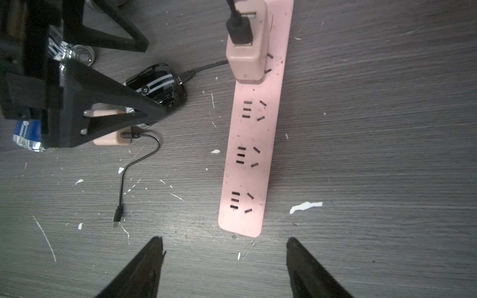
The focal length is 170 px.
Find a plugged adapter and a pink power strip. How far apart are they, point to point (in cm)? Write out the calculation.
Plugged adapter: at (246, 56), depth ≈ 12.2 cm
Pink power strip: at (256, 98), depth ≈ 16.2 cm
Difference across the image ≈ 2.2 cm
Depth difference = 16.2 - 12.2 = 4.0 cm
Straight-line distance = sqrt(difference across the image^2 + depth difference^2) = sqrt(2.2^2 + 4.0^2) = 4.6 cm
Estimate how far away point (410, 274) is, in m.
0.153
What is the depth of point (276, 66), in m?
0.157
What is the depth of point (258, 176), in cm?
16.1
